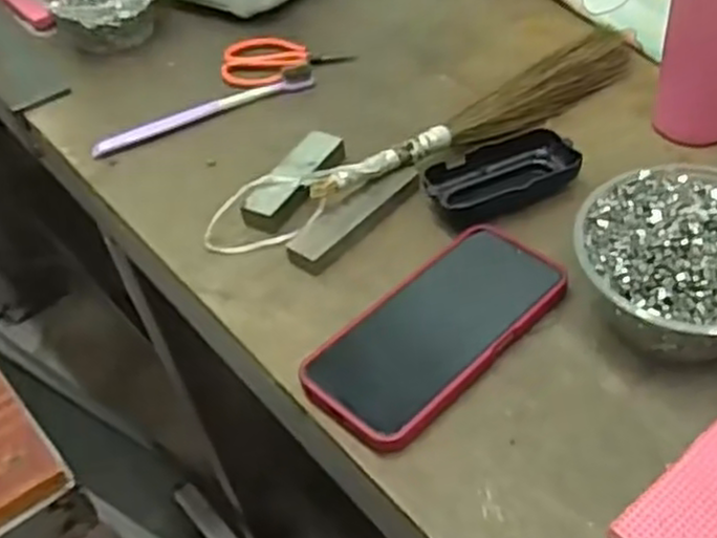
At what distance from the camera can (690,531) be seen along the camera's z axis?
358mm

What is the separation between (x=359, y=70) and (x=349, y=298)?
0.872 feet

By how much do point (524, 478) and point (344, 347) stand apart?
0.441 feet

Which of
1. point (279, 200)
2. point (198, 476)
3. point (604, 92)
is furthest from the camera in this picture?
point (198, 476)

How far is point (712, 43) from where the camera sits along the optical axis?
517 millimetres

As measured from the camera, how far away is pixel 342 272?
20.98 inches

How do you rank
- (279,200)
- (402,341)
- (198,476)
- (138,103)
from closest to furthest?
1. (402,341)
2. (279,200)
3. (138,103)
4. (198,476)

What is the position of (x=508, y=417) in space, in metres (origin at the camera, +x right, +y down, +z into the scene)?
(0.084, 0.083, 0.432)

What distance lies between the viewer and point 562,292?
0.48 m

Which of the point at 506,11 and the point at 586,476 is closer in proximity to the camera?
the point at 586,476

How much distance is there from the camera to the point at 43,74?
2.398 ft

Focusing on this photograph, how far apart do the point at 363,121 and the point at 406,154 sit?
9.6 centimetres

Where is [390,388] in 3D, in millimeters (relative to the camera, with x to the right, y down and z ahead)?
(19, 69, 458)

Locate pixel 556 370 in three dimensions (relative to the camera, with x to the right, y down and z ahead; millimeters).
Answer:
(115, 59, 449)

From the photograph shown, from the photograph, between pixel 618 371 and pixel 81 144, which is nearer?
pixel 618 371

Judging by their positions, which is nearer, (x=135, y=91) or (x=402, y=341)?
(x=402, y=341)

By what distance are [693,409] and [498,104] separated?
281 mm

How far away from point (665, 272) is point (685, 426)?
0.09 meters

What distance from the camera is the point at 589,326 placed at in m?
0.47

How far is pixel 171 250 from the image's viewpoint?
1.841 feet

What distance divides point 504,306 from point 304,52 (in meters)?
0.34

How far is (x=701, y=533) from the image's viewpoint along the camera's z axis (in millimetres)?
356

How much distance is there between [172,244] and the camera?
56.4cm
